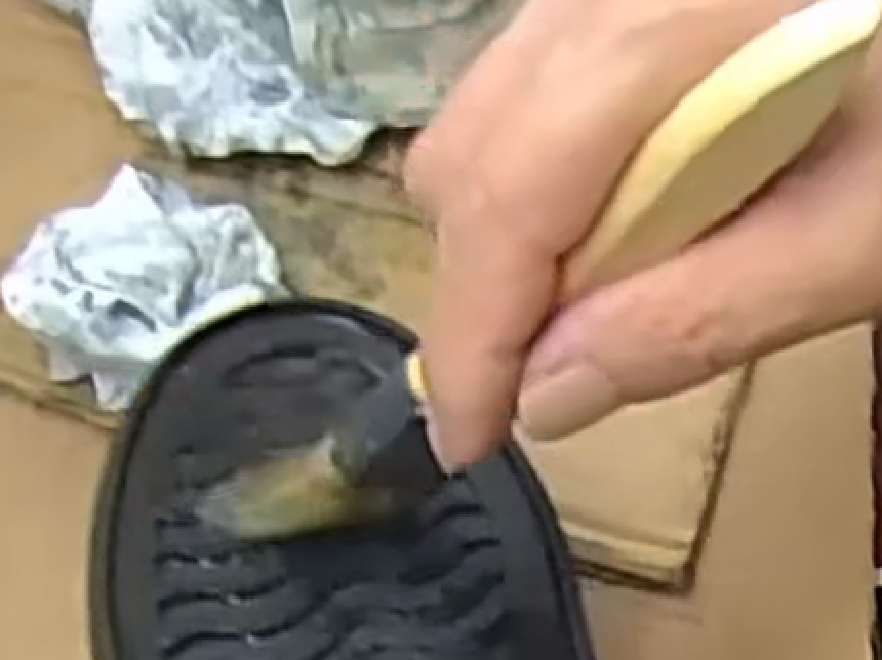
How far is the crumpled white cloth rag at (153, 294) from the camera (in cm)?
39.8
